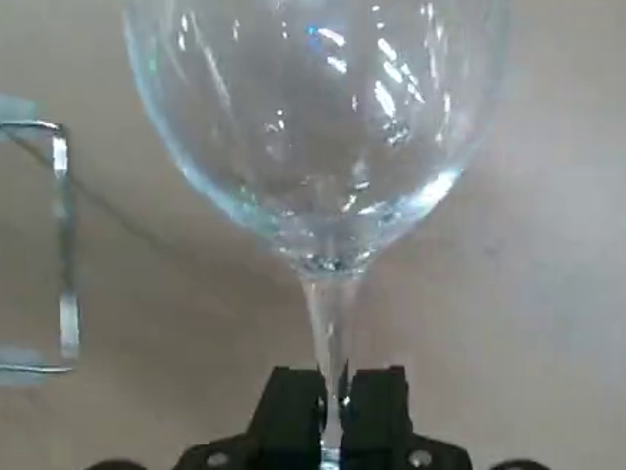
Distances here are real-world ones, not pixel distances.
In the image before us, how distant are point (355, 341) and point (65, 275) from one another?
23.4cm

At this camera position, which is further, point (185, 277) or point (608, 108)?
point (185, 277)

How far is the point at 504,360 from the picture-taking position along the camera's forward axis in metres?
0.384

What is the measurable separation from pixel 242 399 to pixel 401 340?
13.3 cm

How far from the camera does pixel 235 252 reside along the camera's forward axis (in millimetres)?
421

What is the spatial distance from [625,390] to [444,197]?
0.185 metres

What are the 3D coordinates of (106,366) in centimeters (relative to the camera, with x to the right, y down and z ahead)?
(-16.2, 10.3, 46.0)

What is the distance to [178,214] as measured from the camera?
426mm

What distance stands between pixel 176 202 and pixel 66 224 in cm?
9.3

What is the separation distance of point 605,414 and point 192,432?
31.1 centimetres

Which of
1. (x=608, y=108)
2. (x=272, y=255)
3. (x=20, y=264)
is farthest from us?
(x=20, y=264)

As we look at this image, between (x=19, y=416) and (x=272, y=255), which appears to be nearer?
(x=272, y=255)

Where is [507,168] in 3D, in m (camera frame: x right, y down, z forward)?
(0.133, -0.045, 0.365)

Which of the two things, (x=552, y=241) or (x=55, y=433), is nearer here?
(x=552, y=241)

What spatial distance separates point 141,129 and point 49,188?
0.090 m

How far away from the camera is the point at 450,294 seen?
387mm

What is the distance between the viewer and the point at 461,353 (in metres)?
0.391

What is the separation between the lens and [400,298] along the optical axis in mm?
396

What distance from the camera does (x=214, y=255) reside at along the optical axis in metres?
0.425

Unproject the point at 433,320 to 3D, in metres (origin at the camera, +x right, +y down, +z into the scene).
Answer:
(0.087, 0.061, 0.393)

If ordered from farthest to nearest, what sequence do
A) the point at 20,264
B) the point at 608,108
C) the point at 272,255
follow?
the point at 20,264 > the point at 272,255 > the point at 608,108

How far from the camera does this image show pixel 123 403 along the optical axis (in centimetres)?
46.1

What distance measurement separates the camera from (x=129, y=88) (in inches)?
16.53
